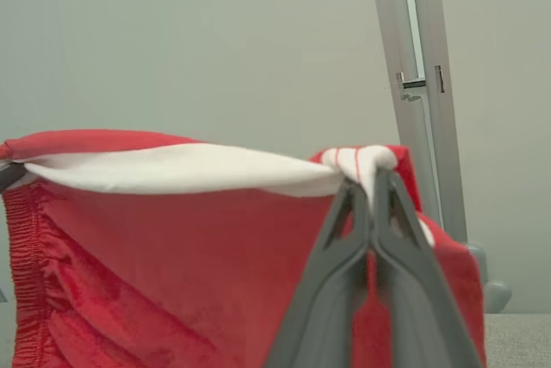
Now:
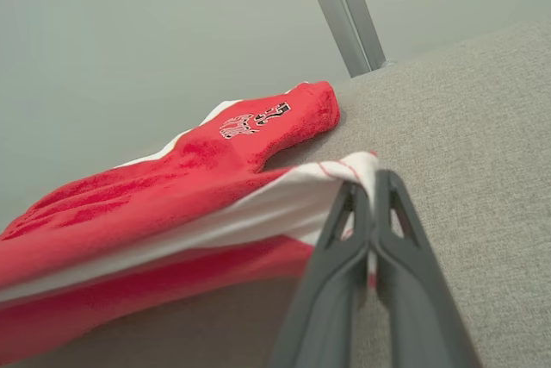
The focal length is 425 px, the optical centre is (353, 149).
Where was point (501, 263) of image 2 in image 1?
out of view
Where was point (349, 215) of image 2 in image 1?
on the gripper
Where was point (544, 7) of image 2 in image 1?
out of view
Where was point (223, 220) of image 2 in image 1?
moved
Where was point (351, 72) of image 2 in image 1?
hidden
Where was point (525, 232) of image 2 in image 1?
out of view
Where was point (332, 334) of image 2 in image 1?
on the gripper
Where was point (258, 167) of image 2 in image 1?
out of view
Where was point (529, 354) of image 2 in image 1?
out of view
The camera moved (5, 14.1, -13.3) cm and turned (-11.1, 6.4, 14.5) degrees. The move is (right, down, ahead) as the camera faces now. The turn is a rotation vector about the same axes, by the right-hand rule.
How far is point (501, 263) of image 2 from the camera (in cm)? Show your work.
In image 1: out of view, so can't triangulate
Estimated depth ≈ 20.0 cm
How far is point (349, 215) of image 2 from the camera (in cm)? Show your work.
In image 1: it moves with the camera, so can't triangulate
Estimated depth ≈ 9.4 cm
